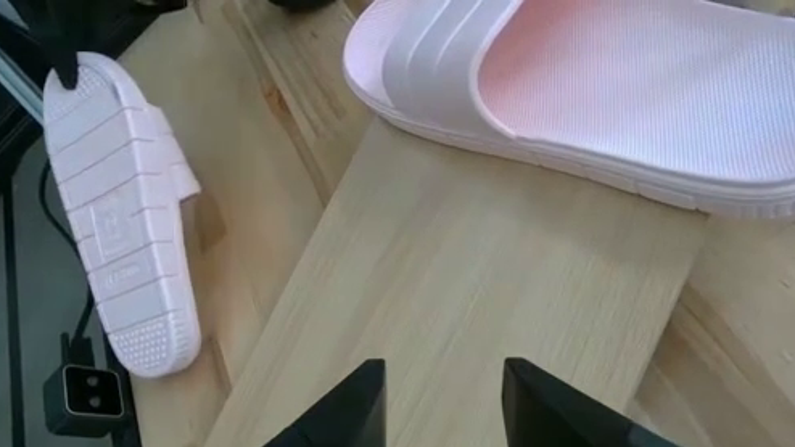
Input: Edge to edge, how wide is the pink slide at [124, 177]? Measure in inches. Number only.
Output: 3.9
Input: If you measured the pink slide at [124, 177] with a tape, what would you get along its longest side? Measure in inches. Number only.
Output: 9.0
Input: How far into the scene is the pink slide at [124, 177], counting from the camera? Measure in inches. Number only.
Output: 14.6
